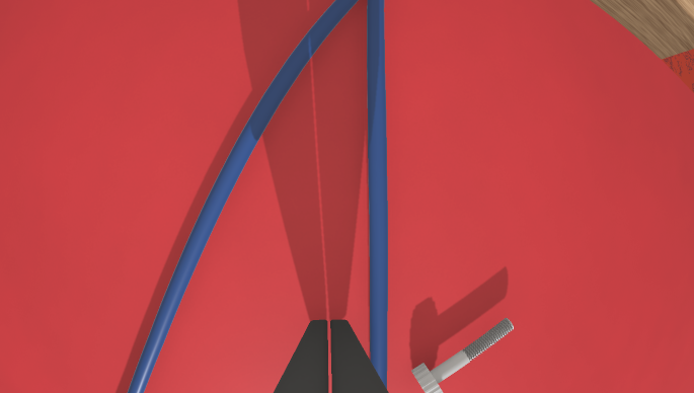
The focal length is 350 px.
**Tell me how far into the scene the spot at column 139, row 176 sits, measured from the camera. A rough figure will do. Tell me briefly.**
Somewhere near 110 mm.

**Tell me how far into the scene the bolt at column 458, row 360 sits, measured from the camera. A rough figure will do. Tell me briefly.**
Somewhere near 116 mm.

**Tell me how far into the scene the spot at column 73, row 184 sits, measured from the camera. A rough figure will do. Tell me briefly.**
Somewhere near 106 mm.

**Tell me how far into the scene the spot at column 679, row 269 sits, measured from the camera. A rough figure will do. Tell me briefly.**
Somewhere near 145 mm.

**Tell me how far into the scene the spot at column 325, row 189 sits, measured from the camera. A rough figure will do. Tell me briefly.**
Somewhere near 118 mm.

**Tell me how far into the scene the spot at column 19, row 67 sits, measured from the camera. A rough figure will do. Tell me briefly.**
Somewhere near 100 mm.

